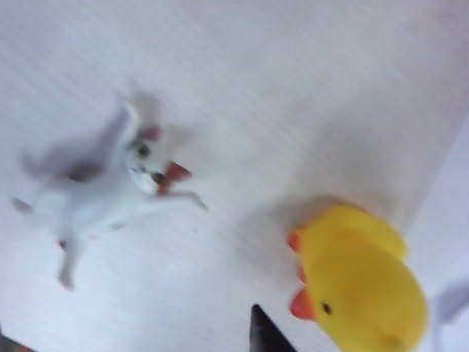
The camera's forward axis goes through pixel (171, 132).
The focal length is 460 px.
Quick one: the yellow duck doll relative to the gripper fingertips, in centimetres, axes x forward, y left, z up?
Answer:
(4.8, -6.8, -1.3)
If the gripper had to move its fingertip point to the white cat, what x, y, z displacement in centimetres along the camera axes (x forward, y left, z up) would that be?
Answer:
(7.4, 0.6, 1.7)
